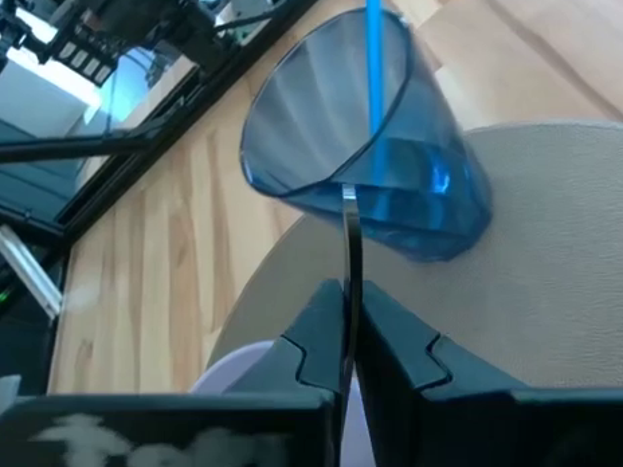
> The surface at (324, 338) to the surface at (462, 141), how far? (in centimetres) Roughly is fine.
Roughly 15 centimetres
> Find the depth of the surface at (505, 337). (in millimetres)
Roughly 202 millimetres
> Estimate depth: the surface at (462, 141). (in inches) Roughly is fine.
Roughly 8 inches
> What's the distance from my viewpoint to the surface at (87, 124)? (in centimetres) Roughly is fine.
Roughly 392 centimetres
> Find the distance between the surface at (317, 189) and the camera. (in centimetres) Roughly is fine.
Roughly 16 centimetres
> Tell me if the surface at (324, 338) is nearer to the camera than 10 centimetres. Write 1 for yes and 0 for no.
1
